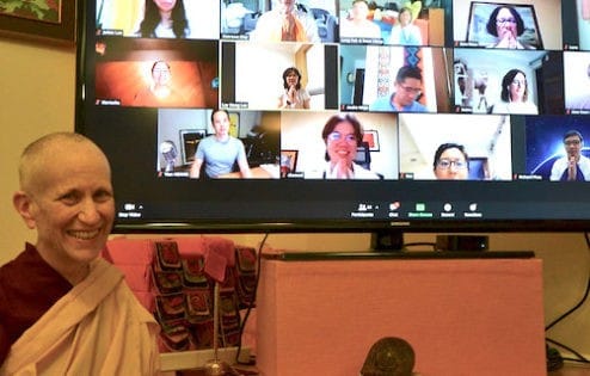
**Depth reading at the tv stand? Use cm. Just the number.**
202

